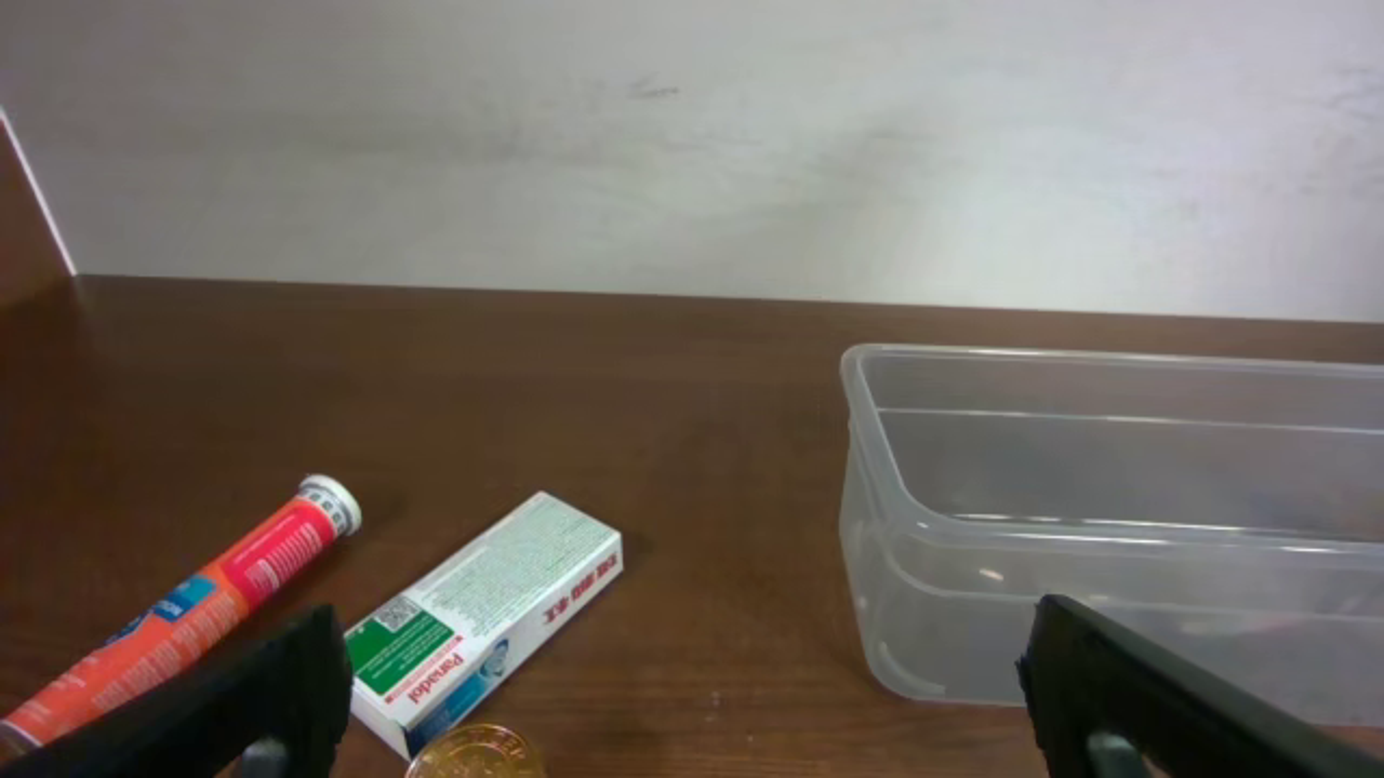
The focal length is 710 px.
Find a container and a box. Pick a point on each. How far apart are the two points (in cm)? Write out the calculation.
Container: pixel (1151, 485), depth ≈ 36.5 cm
Box: pixel (444, 640), depth ≈ 26.7 cm
Gap across the image ≈ 33.9 cm
Depth gap = 36.5 - 26.7 = 9.8 cm
Straight-line distance = √(gap across the image² + depth gap²) = √(33.9² + 9.8²) = 35.3 cm
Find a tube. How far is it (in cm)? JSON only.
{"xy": [189, 619], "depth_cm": 27.6}
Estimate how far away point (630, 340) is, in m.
0.558
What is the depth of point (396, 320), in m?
0.573
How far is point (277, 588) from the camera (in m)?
0.310
